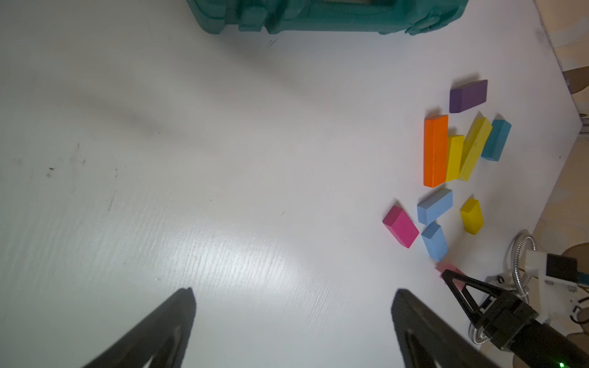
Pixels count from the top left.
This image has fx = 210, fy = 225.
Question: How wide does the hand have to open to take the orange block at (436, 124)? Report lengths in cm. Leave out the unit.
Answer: 3.0

